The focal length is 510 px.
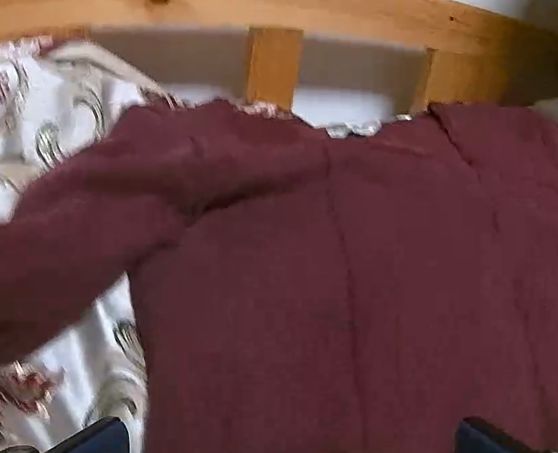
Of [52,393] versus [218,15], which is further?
[218,15]

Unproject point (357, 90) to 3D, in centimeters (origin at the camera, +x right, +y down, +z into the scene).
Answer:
(8.2, -14.7, 52.0)

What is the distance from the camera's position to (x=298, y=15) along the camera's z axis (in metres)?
0.43

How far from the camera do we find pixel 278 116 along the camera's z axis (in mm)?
436

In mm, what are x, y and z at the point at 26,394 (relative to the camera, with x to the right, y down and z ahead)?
(-123, 77, 211)

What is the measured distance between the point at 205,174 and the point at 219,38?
0.18 m

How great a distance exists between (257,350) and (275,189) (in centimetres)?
13.2

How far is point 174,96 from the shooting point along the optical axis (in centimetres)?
45.9

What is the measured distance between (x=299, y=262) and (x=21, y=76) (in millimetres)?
246

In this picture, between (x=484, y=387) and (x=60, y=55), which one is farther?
(x=60, y=55)

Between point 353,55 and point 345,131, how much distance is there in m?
0.10

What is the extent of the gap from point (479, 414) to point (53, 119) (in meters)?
0.34

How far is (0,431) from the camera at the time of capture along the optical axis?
0.624 ft

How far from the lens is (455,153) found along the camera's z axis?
43.1 cm

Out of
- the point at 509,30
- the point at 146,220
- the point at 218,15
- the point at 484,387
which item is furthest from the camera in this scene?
the point at 509,30

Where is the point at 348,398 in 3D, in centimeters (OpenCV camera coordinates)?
(3.4, 8.4, 23.5)

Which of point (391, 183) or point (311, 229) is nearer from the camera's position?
point (311, 229)

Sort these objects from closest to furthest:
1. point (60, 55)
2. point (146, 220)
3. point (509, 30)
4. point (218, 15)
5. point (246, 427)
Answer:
point (246, 427), point (146, 220), point (60, 55), point (218, 15), point (509, 30)

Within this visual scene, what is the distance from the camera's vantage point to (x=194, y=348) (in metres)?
0.25

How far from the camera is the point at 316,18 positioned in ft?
1.44

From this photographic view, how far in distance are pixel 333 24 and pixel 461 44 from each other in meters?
0.15

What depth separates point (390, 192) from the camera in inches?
14.13

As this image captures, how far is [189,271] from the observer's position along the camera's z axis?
28.9 cm
